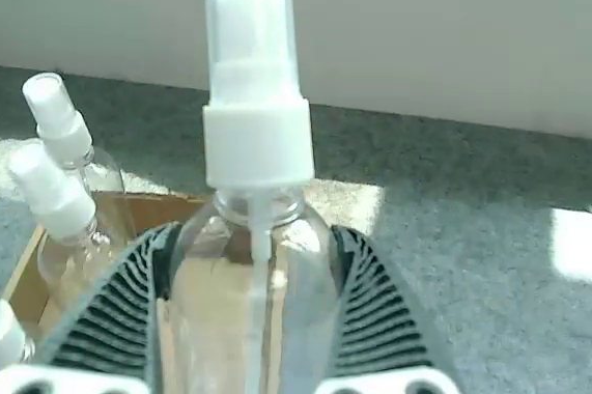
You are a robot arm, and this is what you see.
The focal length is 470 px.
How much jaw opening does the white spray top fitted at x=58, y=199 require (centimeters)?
Approx. 2.0 centimeters.
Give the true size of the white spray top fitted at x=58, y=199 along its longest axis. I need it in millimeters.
Approx. 44 millimeters.
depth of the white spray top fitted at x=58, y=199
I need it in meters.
Approx. 0.196 meters.
